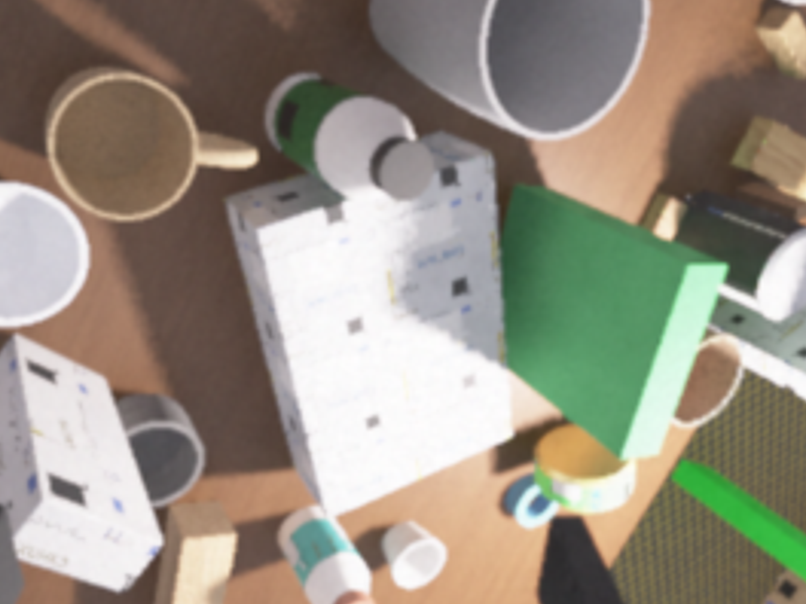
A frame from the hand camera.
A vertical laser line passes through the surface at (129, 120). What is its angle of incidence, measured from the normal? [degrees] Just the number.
0

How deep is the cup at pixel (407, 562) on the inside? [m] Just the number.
0.032

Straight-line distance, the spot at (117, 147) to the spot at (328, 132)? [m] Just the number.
0.128

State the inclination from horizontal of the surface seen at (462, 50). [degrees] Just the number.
88

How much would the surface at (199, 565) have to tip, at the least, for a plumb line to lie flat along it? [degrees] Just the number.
90

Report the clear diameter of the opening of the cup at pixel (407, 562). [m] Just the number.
0.043

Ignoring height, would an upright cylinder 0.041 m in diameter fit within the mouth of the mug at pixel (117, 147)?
Yes

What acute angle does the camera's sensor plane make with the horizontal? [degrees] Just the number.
37

